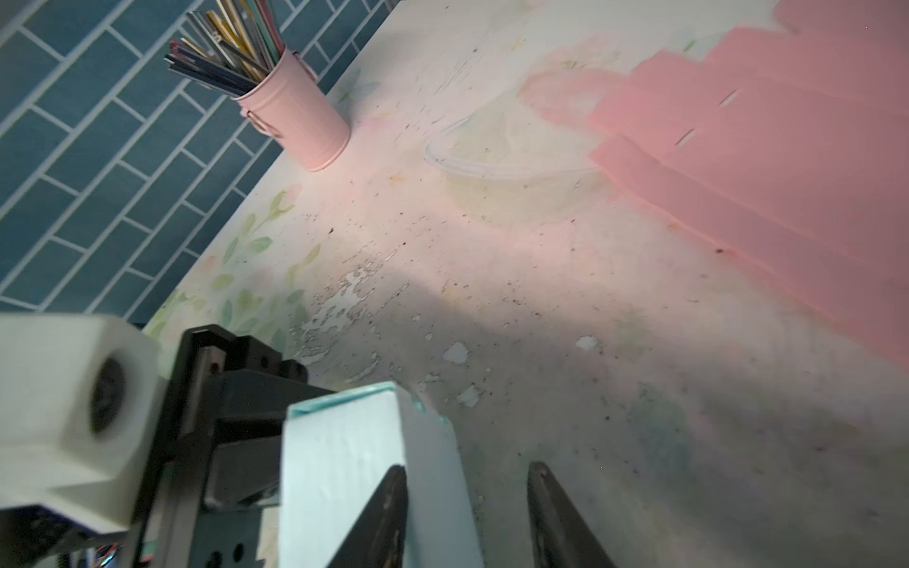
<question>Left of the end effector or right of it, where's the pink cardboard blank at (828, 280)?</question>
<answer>Right</answer>
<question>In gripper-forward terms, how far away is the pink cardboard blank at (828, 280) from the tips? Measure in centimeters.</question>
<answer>About 10.8 cm</answer>
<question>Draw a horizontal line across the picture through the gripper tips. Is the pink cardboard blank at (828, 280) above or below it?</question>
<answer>Above</answer>
